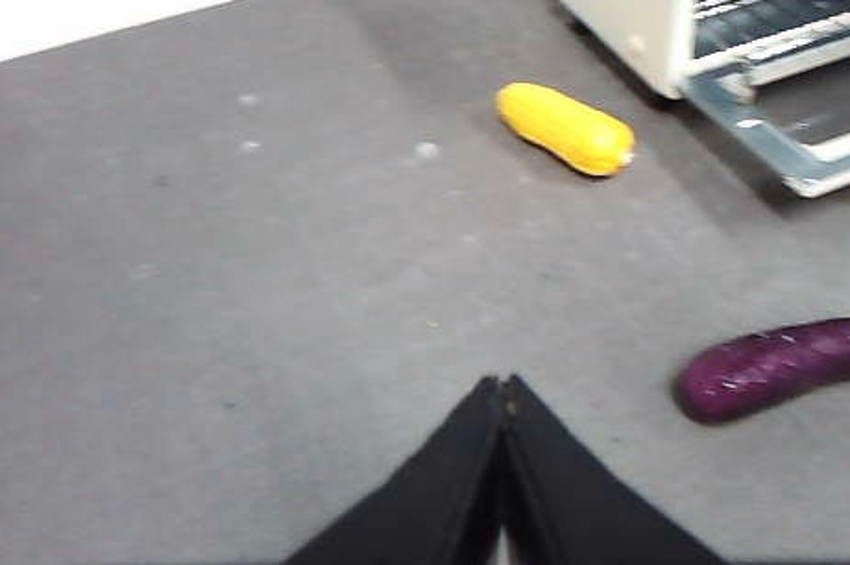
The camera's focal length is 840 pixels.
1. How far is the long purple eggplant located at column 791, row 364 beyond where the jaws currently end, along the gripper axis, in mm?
304
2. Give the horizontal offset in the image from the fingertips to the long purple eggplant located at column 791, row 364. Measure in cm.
right: 16.0
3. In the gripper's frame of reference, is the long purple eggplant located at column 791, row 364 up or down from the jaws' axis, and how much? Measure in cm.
down: 15.9
